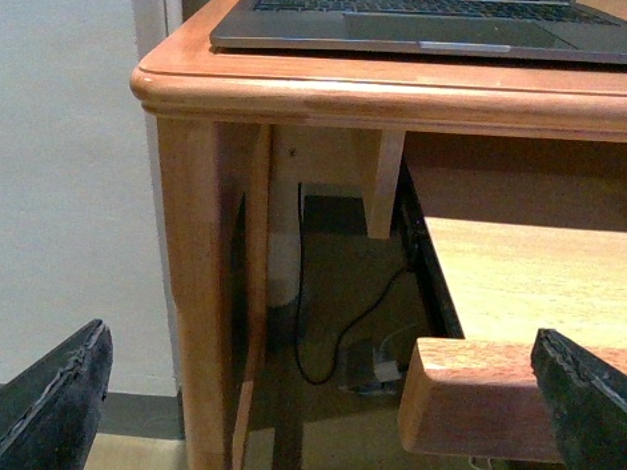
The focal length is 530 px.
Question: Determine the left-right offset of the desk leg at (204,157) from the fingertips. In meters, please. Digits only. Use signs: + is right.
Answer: -0.050

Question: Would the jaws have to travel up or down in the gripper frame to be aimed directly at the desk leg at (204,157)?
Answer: down

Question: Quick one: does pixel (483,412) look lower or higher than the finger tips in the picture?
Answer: Lower

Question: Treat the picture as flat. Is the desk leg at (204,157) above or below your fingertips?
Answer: Above

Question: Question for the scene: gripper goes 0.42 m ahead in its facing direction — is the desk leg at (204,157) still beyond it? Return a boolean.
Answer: False

